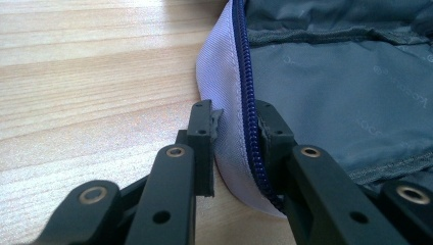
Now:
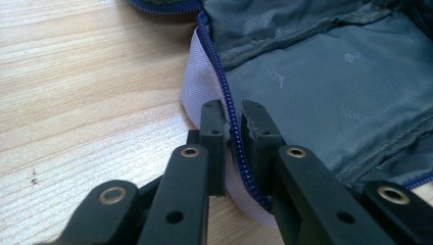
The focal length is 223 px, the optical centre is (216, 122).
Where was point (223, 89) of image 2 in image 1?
moved
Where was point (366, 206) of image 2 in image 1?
on the gripper
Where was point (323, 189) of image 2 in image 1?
on the gripper
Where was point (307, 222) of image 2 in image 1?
on the gripper
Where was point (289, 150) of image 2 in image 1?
on the gripper
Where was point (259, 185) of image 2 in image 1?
on the gripper
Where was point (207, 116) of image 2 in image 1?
on the gripper
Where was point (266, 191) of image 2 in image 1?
on the gripper
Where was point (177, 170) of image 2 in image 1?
on the gripper
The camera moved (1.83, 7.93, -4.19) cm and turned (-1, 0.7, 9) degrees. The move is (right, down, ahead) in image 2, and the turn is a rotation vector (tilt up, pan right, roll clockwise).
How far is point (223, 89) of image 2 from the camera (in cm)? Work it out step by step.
Match in image 1: it moved, so can't triangulate
Estimated depth: about 9.2 cm
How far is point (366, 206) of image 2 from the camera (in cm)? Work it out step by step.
Match in image 1: it moves with the camera, so can't triangulate
Estimated depth: about 5.7 cm
